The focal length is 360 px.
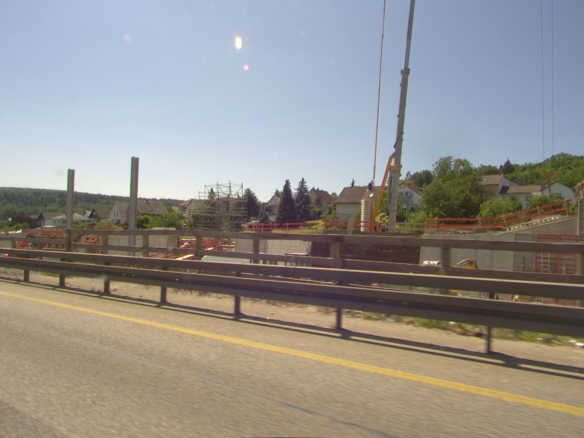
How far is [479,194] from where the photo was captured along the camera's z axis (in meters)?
68.9

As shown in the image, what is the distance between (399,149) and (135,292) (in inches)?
1472

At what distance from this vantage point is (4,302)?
7.29m

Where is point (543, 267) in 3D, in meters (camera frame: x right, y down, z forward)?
(16.95, 3.15, 24.69)

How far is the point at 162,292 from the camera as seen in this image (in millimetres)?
7417

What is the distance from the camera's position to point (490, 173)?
77.1 m

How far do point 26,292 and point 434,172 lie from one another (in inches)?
3266

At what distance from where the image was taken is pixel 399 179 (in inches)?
1620

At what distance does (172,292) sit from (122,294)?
45.0 inches

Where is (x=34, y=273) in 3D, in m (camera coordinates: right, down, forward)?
(-8.44, 1.72, 11.46)

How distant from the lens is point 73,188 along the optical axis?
57.9ft

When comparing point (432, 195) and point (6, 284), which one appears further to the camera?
point (432, 195)

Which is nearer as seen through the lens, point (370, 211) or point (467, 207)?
point (370, 211)

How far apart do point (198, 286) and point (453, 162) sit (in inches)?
3292

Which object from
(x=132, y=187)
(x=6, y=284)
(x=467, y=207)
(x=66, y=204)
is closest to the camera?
(x=6, y=284)

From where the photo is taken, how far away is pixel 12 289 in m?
8.64

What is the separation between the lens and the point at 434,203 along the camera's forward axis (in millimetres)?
62780

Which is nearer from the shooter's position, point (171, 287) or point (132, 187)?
point (171, 287)

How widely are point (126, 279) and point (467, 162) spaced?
8302 cm

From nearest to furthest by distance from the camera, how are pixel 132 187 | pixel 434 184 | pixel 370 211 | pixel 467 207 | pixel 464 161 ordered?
pixel 132 187 < pixel 370 211 < pixel 434 184 < pixel 467 207 < pixel 464 161

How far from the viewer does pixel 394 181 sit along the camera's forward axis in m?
41.1

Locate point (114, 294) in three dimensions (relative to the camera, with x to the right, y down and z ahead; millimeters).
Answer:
(-4151, 1694, 8204)

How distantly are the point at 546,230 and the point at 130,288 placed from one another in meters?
27.0
